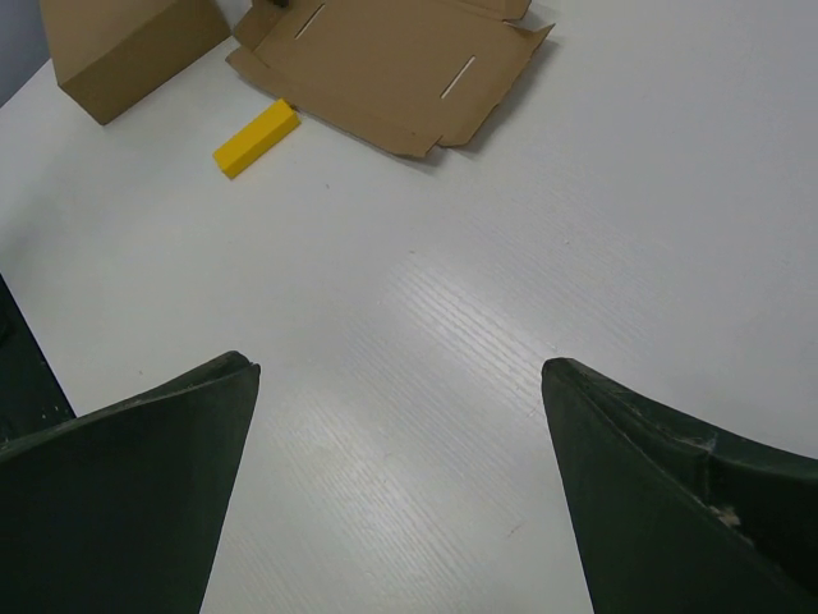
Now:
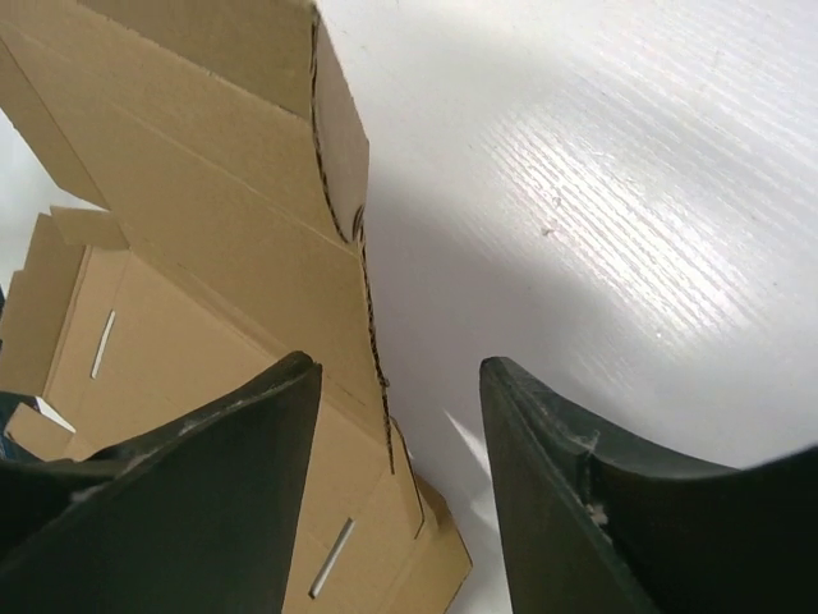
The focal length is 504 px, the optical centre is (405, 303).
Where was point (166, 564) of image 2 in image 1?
on the gripper
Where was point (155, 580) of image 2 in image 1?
on the gripper
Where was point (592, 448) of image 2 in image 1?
on the gripper
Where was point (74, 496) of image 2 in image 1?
on the gripper
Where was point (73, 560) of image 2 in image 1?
on the gripper
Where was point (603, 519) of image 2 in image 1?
on the gripper
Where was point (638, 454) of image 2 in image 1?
on the gripper
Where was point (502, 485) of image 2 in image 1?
on the gripper
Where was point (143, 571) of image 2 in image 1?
on the gripper
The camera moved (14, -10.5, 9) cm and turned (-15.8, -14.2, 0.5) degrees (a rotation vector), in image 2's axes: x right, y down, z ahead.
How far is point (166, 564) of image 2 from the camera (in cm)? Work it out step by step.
In image 1: it moves with the camera, so can't triangulate
Depth by eye ≈ 6.2 cm
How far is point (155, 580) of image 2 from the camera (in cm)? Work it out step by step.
In image 1: it moves with the camera, so can't triangulate
Depth by eye ≈ 6.1 cm
